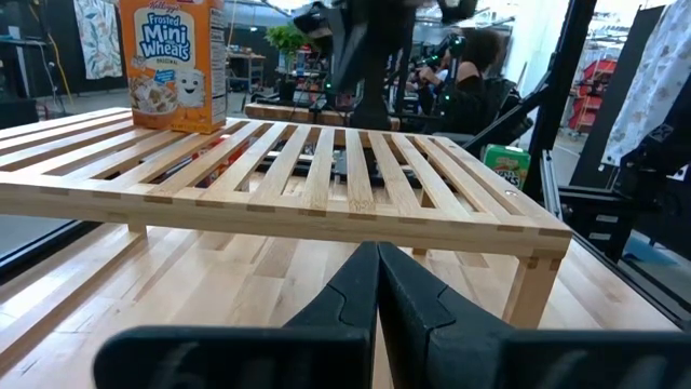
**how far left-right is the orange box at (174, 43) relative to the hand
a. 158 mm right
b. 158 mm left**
b

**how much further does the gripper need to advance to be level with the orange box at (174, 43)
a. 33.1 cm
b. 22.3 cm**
b

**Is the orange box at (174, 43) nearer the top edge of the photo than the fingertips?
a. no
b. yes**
b

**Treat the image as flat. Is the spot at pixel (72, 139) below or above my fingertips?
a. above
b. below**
a

